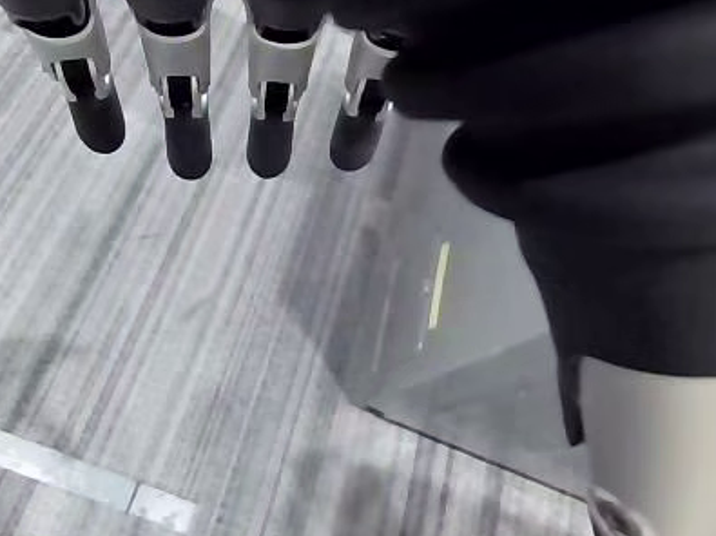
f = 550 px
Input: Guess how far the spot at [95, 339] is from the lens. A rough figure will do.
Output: Depth: 56 centimetres.
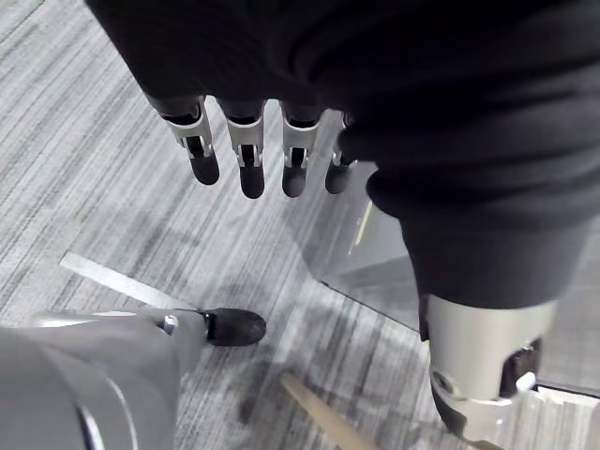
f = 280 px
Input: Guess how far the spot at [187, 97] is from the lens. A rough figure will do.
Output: Depth: 9 centimetres.
